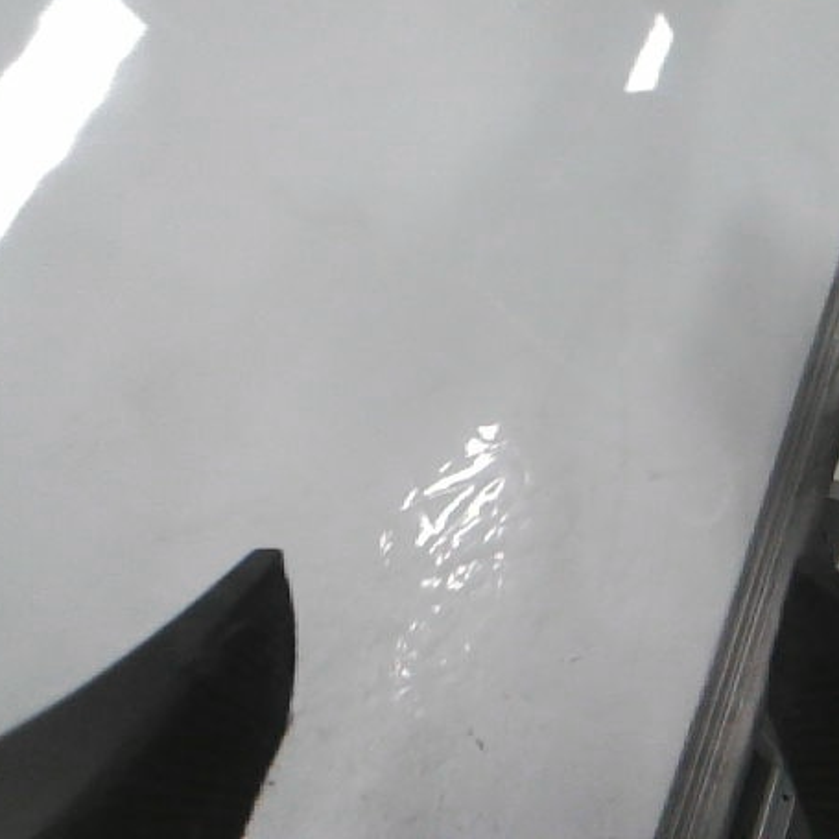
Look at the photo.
Measured from the camera, the rail at [830, 417] is 0.305 meters away.
The along-axis distance from the fingertips to the board at [408, 286] works out to 0.157 meters.
